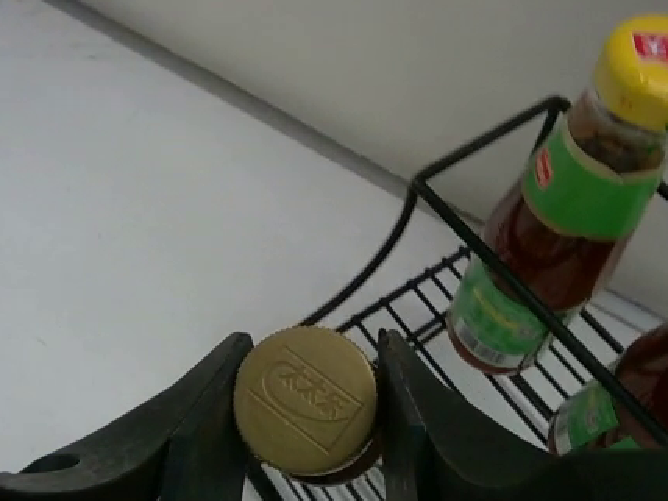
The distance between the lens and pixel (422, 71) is 46.3 cm.
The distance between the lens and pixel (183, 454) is 8.2 cm.
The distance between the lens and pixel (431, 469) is 7.2 cm.
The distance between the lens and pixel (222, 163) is 55.9 cm.
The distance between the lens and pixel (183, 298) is 49.0 cm.
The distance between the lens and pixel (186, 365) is 46.1 cm.
